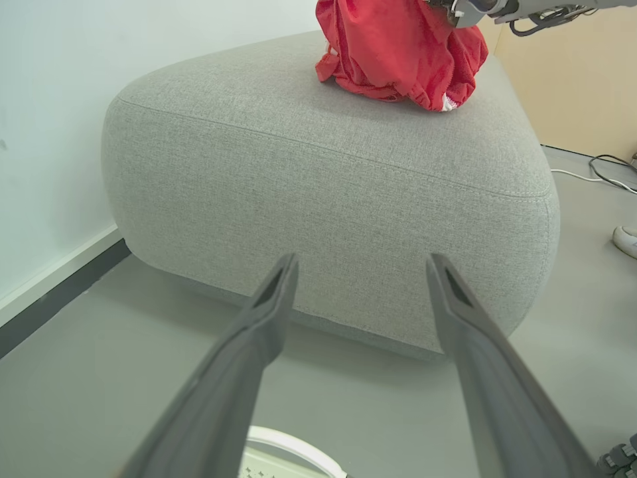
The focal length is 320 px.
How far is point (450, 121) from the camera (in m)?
0.359
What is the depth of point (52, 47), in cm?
38.1
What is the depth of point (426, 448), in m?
0.421
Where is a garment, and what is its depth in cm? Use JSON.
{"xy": [399, 57], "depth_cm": 31.0}
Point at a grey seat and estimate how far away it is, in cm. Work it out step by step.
Location: (263, 164)
Edge pixels: (102, 155), (558, 223)
Size in the image = sqrt((558 - 102)**2 + (223 - 155)**2) = 461 px
Actual size ~ 51.0 cm
Depth = focal length * actual size / size in the image = 320 * 51.0 / 461 = 35.4 cm
